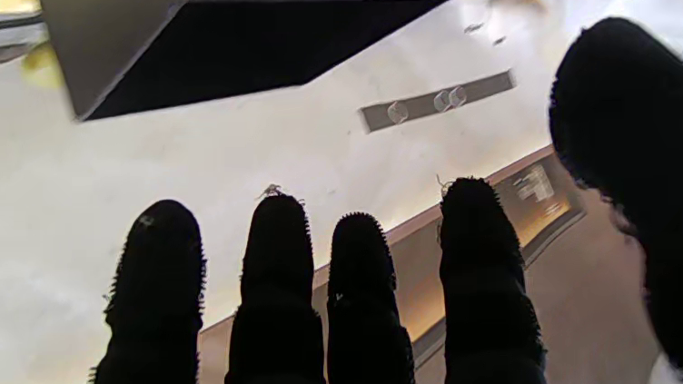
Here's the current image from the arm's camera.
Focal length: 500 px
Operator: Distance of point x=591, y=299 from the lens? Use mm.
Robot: Roughly 811 millimetres
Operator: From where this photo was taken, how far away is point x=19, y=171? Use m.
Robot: Roughly 0.448 metres
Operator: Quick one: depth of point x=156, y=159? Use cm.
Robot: Roughly 50.1 centimetres
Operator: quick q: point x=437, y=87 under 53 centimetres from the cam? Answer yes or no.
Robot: No
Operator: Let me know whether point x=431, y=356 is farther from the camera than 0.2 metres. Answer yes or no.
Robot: Yes
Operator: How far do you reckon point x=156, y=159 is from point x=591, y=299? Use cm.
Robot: Roughly 70.9 centimetres
